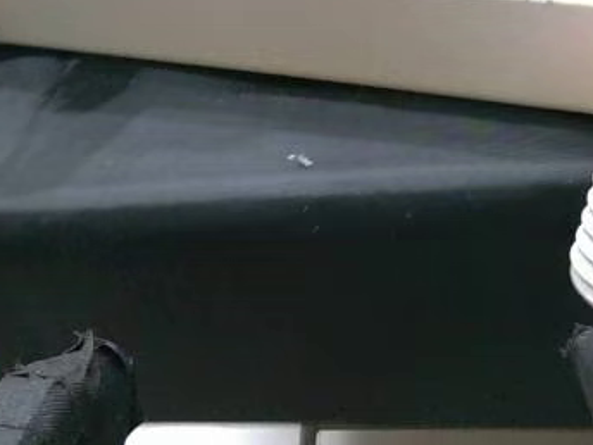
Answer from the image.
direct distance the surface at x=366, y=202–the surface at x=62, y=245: 9.9 cm.
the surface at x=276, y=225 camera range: 21.9 cm.
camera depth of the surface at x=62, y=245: 23.0 cm.
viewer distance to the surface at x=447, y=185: 21.1 cm.
